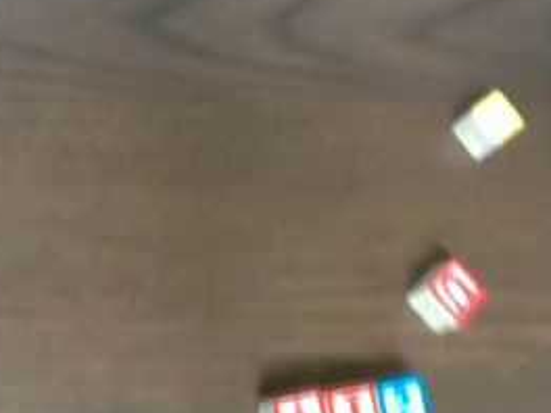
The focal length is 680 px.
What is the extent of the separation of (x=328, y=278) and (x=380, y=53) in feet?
0.568

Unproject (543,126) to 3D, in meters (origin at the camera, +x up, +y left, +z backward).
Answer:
(0.061, -0.204, -0.508)

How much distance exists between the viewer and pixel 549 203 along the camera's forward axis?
0.486m

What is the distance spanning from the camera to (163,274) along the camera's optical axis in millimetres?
392

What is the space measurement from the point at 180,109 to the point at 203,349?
149 mm

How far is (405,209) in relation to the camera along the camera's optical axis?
450 mm

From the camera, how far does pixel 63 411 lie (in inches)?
13.91

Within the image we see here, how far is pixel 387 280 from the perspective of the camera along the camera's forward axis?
43.0 centimetres

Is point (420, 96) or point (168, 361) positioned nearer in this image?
point (168, 361)

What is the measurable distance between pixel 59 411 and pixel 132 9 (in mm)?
250

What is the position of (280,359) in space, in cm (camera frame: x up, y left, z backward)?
(-9.0, -0.3, -39.4)

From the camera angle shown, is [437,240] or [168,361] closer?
[168,361]

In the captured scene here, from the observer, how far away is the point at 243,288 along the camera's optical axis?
0.402m

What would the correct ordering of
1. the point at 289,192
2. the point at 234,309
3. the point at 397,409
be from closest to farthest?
the point at 397,409
the point at 234,309
the point at 289,192

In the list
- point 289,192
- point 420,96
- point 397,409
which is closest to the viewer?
point 397,409

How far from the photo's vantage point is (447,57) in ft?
1.648

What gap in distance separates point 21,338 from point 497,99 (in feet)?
1.102

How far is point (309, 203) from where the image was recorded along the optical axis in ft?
1.418

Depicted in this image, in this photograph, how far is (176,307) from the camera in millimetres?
387

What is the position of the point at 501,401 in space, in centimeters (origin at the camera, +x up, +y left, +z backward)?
(-12.6, -14.7, -42.5)

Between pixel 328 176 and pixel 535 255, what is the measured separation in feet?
0.524

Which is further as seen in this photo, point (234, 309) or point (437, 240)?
point (437, 240)

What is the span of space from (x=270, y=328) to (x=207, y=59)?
0.178 metres
